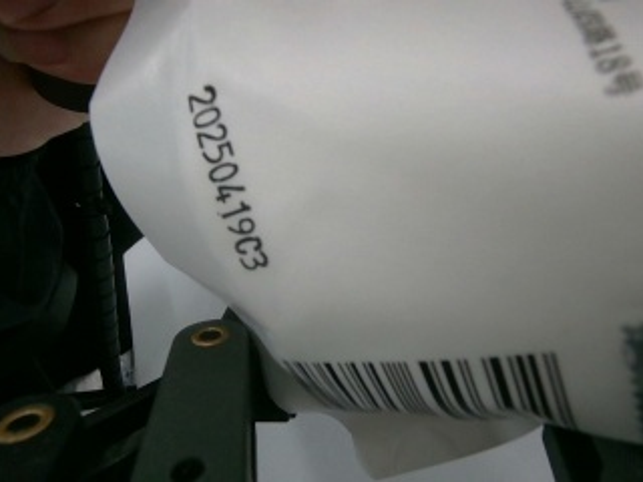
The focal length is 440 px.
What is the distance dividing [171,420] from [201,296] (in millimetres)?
240

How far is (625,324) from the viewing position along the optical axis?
0.168 ft

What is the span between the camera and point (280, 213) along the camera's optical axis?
0.205ft

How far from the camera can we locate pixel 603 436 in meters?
0.058

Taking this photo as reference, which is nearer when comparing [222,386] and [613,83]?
[613,83]

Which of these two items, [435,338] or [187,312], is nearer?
[435,338]

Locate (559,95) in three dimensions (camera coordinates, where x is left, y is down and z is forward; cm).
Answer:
(-2.7, -1.7, 4.8)

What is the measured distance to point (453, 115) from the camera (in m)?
0.052

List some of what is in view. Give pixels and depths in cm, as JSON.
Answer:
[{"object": "white pouch", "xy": [481, 201], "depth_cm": 5.3}]

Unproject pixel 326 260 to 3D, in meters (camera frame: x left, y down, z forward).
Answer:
(-0.001, 0.003, 0.062)

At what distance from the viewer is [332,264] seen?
0.202 ft

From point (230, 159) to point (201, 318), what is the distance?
0.236m

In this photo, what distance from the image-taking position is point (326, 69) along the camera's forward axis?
2.23 inches

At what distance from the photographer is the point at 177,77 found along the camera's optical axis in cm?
6.4

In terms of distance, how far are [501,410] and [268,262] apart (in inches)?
1.61

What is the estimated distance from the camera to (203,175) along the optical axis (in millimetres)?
65
